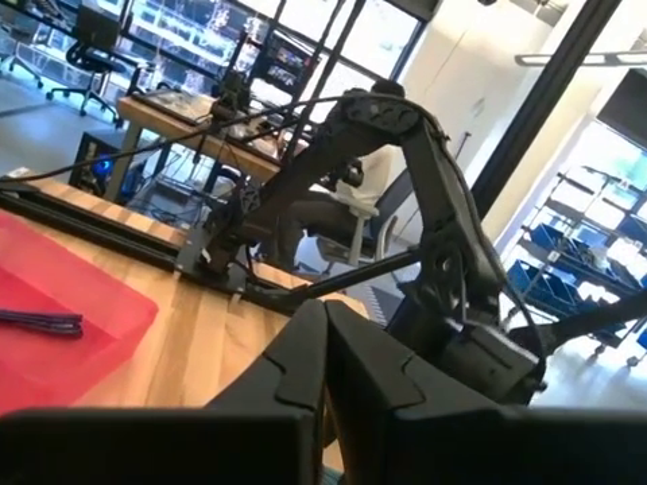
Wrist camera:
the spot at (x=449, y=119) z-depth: 470 cm
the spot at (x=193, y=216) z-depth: 276 cm
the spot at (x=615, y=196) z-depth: 472 cm
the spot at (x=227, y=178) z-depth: 323 cm
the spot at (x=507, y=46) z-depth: 446 cm
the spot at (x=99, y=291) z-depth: 51 cm
